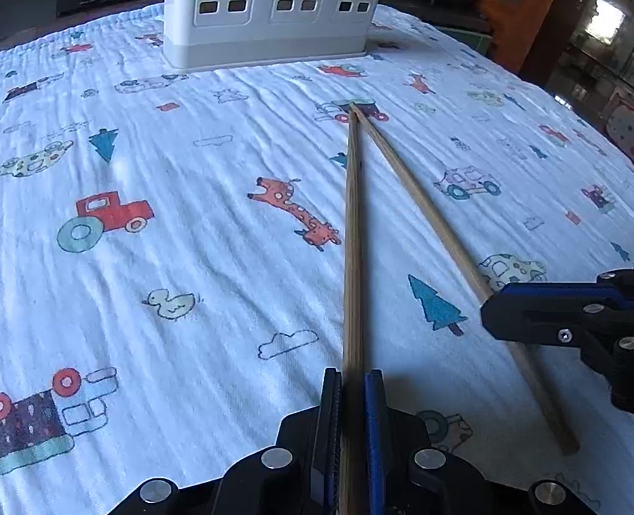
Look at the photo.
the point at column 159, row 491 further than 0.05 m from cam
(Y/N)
Y
